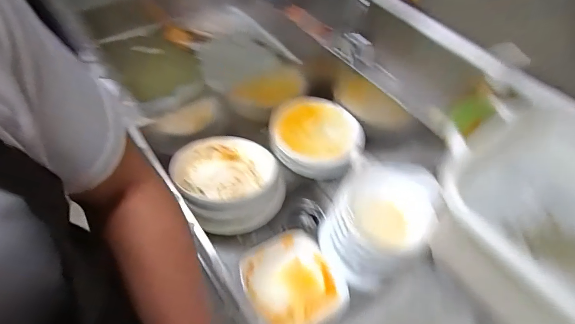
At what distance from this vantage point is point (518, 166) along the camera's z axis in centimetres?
64.4

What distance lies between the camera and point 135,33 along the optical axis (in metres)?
1.150

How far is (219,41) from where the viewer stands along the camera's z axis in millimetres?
1144

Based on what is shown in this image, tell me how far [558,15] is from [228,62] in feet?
2.698

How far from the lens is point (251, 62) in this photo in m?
1.102

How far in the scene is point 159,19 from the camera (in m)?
1.217

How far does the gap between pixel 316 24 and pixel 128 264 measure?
0.848m

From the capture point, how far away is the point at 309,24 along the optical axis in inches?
39.50

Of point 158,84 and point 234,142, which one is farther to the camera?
point 158,84

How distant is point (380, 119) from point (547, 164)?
1.289ft

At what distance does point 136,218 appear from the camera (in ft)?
1.133

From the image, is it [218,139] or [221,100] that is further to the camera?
[221,100]

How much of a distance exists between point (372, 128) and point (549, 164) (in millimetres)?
419

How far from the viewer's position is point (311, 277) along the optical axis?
0.602m

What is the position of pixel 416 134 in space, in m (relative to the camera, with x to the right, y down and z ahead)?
(0.315, -0.069, 0.859)

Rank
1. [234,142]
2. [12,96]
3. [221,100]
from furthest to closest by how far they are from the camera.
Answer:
[221,100] > [234,142] > [12,96]

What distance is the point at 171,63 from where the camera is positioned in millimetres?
1095

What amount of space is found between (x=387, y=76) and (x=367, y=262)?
47.3 cm

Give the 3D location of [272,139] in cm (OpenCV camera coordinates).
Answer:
(-3.9, -5.8, 90.0)

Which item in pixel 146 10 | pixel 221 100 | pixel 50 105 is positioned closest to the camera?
pixel 50 105

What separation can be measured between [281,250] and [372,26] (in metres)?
0.594

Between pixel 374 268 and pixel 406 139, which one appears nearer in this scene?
pixel 374 268

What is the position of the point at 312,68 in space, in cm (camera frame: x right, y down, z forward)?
(7.4, -27.5, 103.9)
